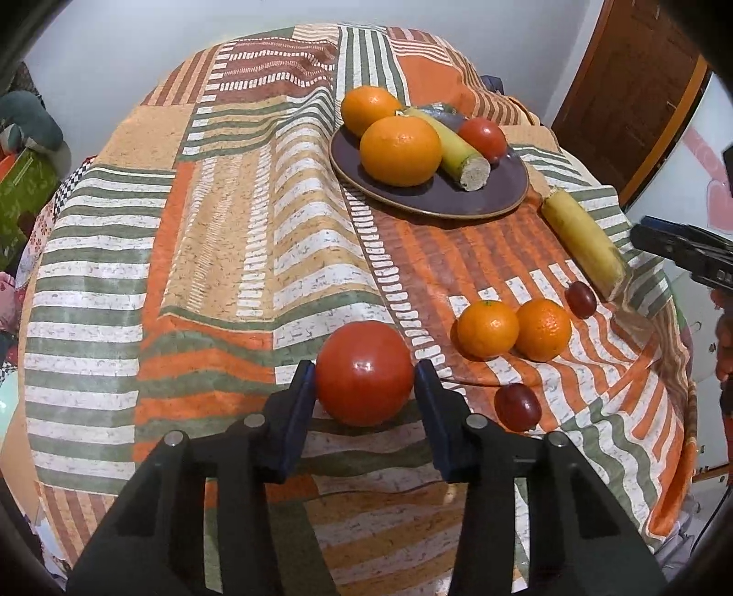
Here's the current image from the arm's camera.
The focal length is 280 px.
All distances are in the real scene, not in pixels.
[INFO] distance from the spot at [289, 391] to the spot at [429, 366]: 5.4 cm
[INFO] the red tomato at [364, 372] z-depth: 10.3 cm
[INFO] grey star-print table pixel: Grey star-print table not visible
